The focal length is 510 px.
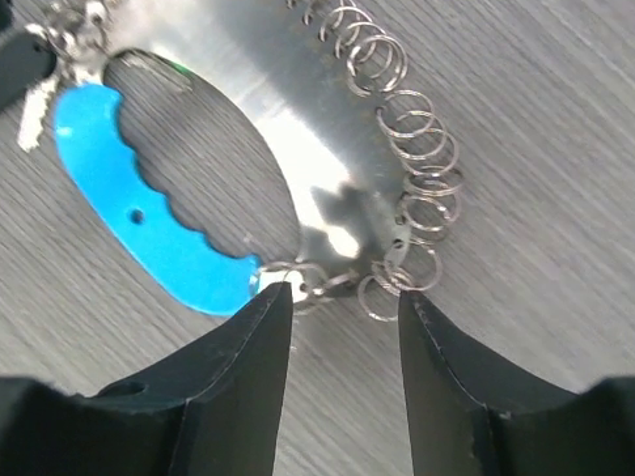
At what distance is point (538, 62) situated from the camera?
0.204 m

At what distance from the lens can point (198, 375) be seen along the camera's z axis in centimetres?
8.4

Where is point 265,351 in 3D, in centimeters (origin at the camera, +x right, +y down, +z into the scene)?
(-1.1, 2.4, 11.2)

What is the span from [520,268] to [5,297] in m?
0.218

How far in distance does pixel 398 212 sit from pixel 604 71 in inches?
4.01

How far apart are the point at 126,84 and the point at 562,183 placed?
186mm

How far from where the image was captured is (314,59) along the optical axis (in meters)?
0.213

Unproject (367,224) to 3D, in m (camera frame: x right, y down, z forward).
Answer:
(0.021, -0.006, 0.210)

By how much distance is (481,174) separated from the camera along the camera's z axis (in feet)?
0.676

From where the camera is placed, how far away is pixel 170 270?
217 mm

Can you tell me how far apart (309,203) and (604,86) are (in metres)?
0.129

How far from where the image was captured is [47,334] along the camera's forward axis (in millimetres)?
225

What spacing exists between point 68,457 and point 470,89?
0.200 m

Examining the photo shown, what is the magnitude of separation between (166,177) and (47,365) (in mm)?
96

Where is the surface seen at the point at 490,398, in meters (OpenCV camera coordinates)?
(0.024, 0.023, 0.070)

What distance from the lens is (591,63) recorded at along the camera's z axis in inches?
7.93

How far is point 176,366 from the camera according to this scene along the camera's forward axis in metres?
0.089

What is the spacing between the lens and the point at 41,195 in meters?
0.226
